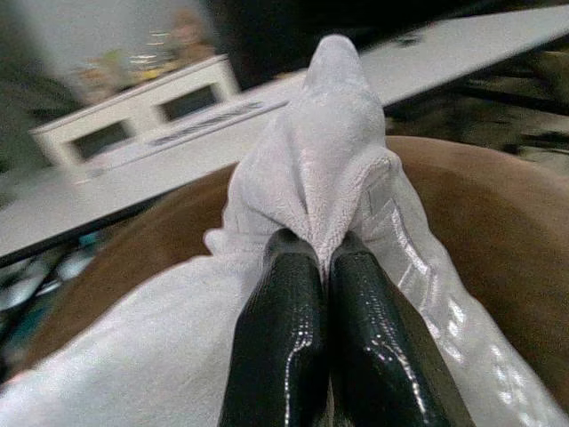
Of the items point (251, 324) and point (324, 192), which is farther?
point (324, 192)

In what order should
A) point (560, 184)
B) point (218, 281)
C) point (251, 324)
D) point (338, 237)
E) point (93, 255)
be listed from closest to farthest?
point (251, 324)
point (338, 237)
point (218, 281)
point (560, 184)
point (93, 255)

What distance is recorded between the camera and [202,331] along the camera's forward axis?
99mm

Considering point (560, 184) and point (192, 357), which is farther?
point (560, 184)

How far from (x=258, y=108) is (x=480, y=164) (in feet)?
2.199

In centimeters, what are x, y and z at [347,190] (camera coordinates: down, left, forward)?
(-0.5, -1.8, 9.9)

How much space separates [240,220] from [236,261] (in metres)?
0.014

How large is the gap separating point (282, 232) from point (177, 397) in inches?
1.92

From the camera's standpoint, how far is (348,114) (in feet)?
0.393

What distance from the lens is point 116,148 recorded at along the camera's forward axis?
41.90 inches

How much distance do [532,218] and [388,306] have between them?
39.5 centimetres

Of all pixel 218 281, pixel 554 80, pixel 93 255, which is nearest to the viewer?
pixel 218 281

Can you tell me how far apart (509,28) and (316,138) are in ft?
3.301

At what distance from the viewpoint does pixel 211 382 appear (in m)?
0.088

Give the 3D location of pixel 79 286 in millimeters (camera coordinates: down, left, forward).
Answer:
(127, 335, 592)

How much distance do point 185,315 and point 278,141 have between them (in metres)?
0.062

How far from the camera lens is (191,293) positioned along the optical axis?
0.116m

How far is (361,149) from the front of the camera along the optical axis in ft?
0.370

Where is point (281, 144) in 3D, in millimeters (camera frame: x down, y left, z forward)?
(-22, 1, 119)

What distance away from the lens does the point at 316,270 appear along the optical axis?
0.244ft

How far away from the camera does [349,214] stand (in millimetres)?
94

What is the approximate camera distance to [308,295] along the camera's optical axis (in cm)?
6.6

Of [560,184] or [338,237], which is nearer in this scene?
[338,237]
